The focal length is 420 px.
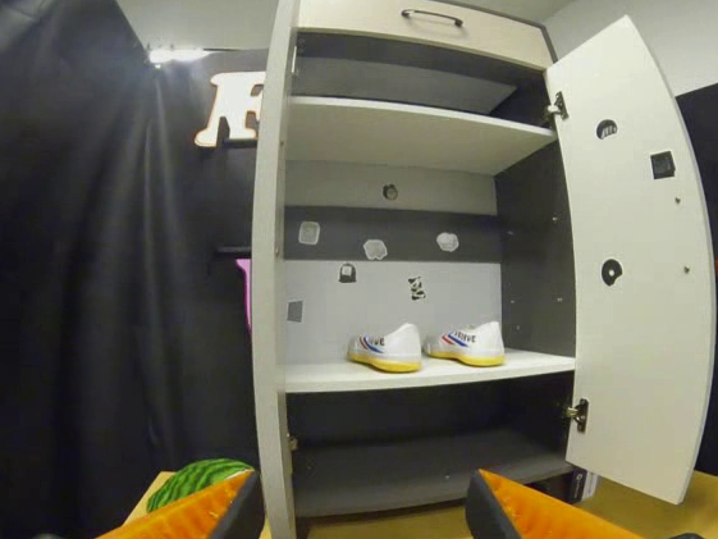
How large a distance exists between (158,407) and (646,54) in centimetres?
128.0

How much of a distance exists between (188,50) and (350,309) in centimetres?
109.8

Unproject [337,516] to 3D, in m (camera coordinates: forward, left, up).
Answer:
(0.601, 0.041, -0.495)

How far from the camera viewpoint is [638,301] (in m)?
0.454

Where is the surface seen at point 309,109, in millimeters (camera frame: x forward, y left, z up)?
(601, 79, 289)

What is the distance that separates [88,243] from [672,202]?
1097mm

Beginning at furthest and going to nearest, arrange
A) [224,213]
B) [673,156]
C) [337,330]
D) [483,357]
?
[224,213]
[337,330]
[483,357]
[673,156]

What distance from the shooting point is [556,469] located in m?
0.536

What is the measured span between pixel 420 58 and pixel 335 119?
23.5 centimetres

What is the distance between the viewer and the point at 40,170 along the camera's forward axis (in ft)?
1.821

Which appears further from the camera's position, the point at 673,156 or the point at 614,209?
the point at 614,209

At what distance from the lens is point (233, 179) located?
1.052 metres

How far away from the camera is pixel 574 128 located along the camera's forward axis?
1.928 ft

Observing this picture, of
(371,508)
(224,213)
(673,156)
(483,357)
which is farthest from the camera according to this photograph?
(224,213)

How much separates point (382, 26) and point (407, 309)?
0.625m

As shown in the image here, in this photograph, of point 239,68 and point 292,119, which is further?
point 239,68

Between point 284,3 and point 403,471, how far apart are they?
727 mm

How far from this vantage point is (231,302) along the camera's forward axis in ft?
3.337

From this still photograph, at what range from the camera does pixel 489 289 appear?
2.827 ft

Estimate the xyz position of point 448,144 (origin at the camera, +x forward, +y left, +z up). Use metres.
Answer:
(0.722, -0.166, 0.269)

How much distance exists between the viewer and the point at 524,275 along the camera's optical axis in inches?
30.21

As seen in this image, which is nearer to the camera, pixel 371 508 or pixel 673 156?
pixel 673 156

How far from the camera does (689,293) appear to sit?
364 millimetres
